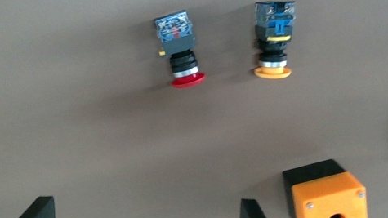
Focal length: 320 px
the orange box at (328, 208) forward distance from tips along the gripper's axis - 18.6 cm
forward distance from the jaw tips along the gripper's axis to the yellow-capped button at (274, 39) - 17.1 cm
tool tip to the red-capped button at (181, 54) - 20.0 cm
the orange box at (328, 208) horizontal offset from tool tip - right 19.5 cm
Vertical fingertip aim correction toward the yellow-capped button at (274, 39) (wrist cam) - up
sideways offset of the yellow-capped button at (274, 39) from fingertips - right 11.8 cm
